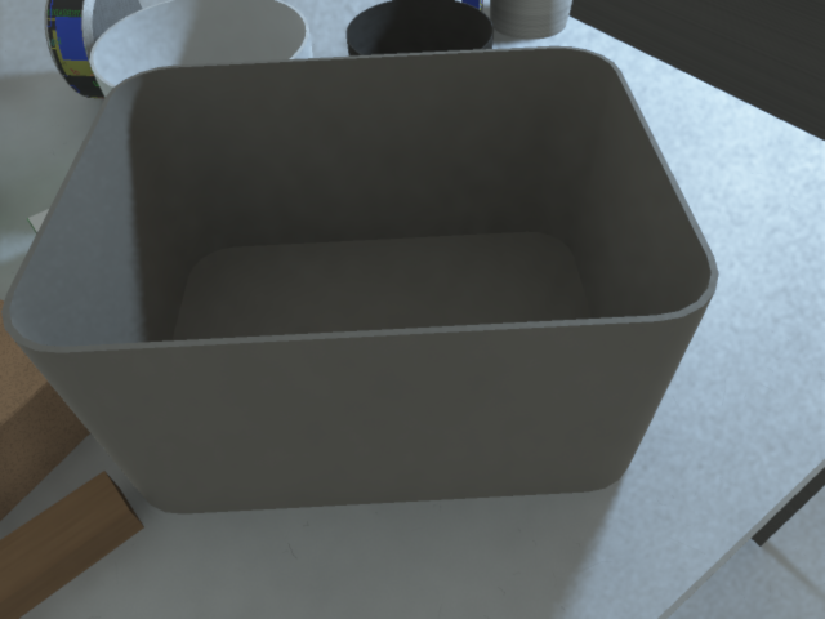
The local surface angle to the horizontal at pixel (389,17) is 87 degrees.
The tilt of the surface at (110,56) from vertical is 2 degrees.
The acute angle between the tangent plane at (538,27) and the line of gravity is 5 degrees.
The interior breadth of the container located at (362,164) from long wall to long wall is 161 millimetres.
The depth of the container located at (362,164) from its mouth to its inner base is 114 millimetres.
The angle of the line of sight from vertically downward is 41 degrees.
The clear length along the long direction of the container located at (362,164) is 221 millimetres.
